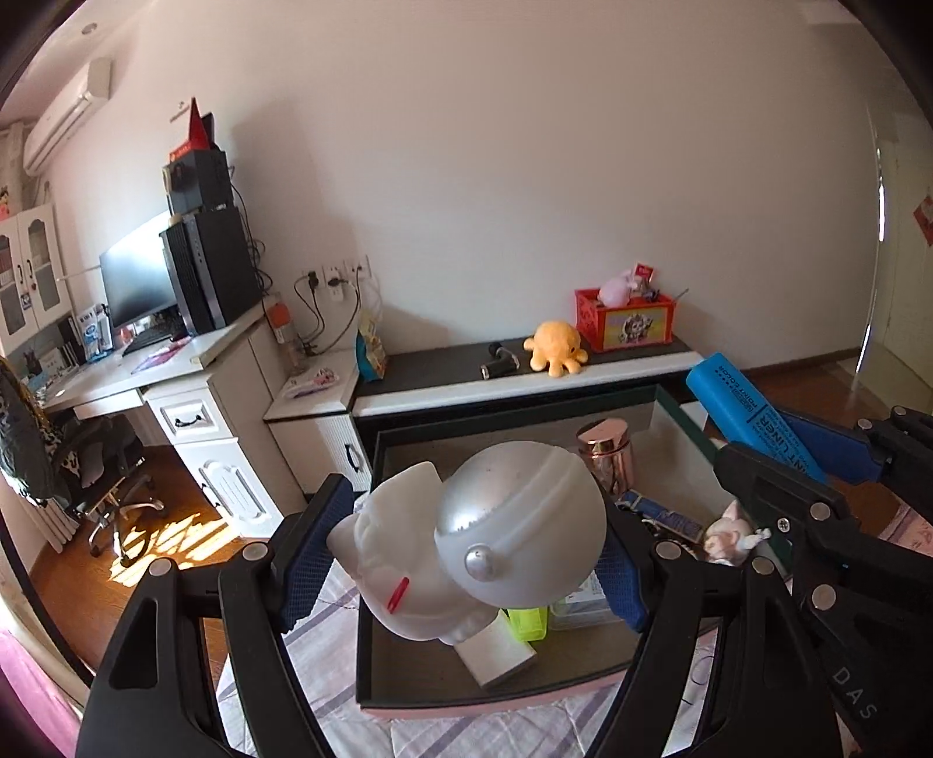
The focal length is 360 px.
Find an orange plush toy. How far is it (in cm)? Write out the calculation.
Pixel: (555, 343)
Edge pixels: (545, 322), (563, 372)
Apparent span = √((563 − 545)² + (372 − 322)²) = 53 px
True span ≈ 16.6 cm
Distance from the camera = focal length × true span / apparent span = 360 × 16.6 / 53 = 112.8 cm
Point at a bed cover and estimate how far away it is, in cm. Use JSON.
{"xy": [322, 643], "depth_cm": 19.6}
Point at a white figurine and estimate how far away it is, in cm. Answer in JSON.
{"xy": [730, 538], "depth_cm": 17.8}
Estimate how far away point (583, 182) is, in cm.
108.4
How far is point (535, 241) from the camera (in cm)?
118.6
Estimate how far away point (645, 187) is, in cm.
108.6
